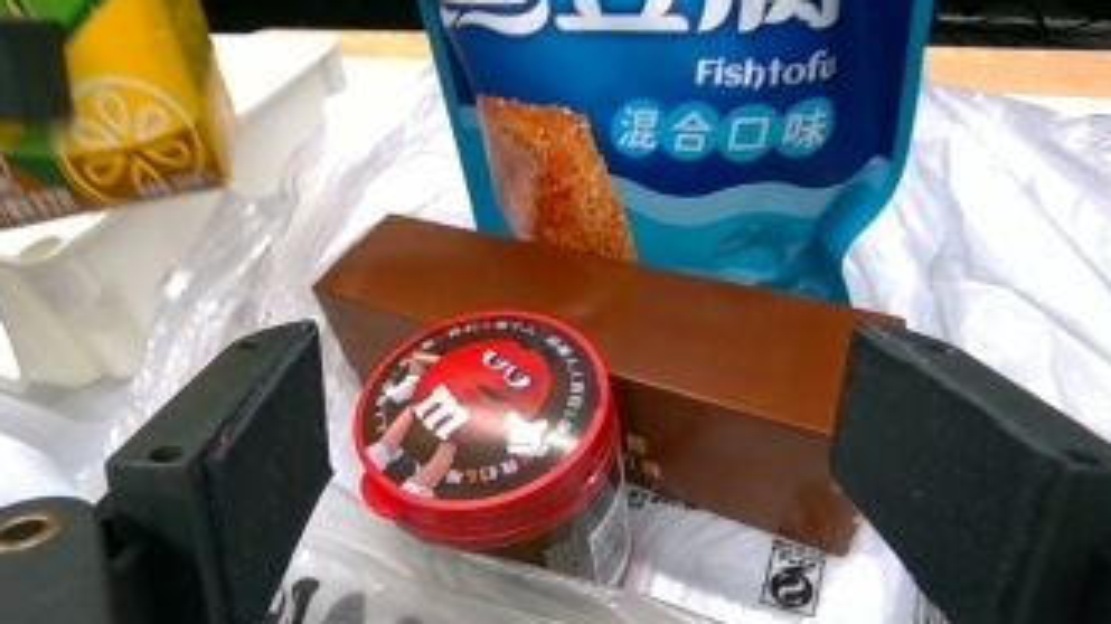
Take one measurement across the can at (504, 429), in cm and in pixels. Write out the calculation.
Actual size ≈ 6.4 cm
Opposite edges: (476, 553), (532, 314)
Apparent size = sqrt((532 - 476)^2 + (553 - 314)^2) = 245 px
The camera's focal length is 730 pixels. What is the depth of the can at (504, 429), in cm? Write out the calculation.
Depth = focal length * actual size / apparent size = 730 * 6.4 / 245 = 19.1 cm
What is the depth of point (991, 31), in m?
1.69
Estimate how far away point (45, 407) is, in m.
0.32
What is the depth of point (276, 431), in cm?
8.2
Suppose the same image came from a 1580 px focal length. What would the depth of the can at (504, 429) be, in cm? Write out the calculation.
Depth = focal length * actual size / apparent size = 1580 * 6.4 / 245 = 41.3 cm
